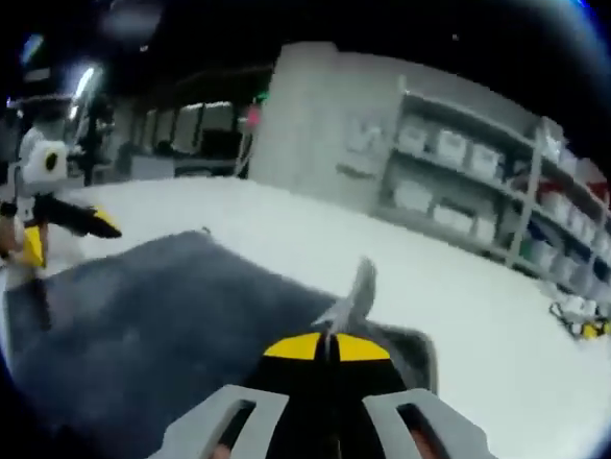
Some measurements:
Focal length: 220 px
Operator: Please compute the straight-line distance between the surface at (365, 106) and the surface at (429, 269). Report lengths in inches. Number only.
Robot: 92.3
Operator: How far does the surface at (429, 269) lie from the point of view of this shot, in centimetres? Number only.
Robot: 44.2
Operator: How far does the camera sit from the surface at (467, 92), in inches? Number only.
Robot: 66.8
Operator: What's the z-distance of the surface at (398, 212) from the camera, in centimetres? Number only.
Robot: 190.6
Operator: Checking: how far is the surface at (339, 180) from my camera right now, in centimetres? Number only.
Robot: 249.5
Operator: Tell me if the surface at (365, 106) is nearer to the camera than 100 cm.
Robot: no
